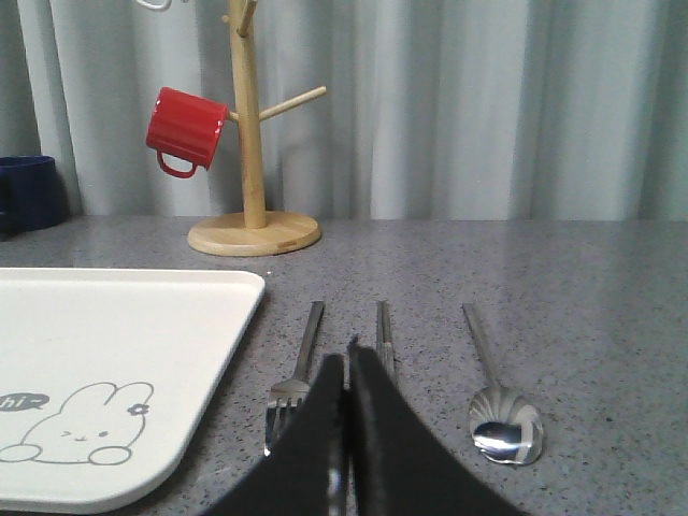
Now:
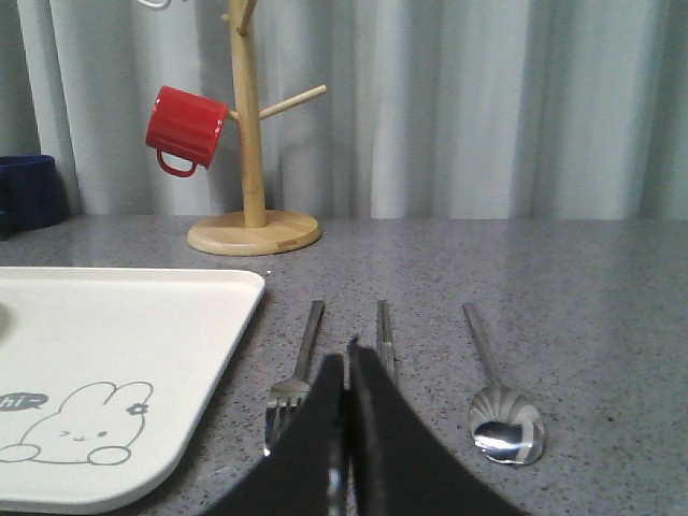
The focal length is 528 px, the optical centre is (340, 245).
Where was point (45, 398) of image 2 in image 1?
[46, 398]
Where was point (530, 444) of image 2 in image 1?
[529, 444]
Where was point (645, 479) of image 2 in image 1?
[644, 479]
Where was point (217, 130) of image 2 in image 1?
[217, 131]
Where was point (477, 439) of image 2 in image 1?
[477, 439]
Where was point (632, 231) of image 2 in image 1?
[631, 232]
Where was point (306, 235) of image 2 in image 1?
[306, 236]
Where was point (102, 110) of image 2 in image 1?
[103, 111]
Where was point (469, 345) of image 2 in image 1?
[468, 346]
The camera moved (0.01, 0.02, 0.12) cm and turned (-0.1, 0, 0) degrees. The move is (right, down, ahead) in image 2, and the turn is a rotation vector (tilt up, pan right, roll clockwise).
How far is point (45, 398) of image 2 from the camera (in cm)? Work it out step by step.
In image 1: (46, 398)
Lens distortion: small
With the camera's turn undone = (46, 398) rotated by (0.1, 0, 0) degrees = (46, 397)
Disparity in x = 46 − 45 = 1 px, too small to triangulate
Estimated depth ≈ 30.8 cm
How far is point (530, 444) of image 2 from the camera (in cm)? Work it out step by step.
In image 1: (529, 444)
Lens distortion: small
With the camera's turn undone = (529, 444) rotated by (0.1, 0, 0) degrees = (529, 443)
Disparity in x = 529 − 530 = -1 px, too small to triangulate
Estimated depth ≈ 26.2 cm
